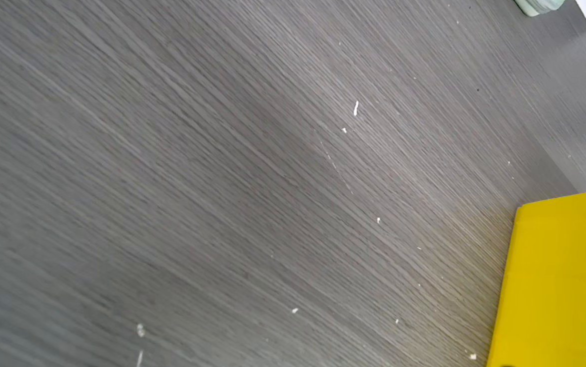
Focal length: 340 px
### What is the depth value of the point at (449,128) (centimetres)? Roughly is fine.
approximately 25 cm

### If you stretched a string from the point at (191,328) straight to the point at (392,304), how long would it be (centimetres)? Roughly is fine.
approximately 11 cm

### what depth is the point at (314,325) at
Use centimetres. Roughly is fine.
approximately 17 cm

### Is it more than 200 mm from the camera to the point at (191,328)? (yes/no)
no

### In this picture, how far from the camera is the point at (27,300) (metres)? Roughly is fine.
approximately 0.12 m

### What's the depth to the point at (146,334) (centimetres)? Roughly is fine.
approximately 14 cm

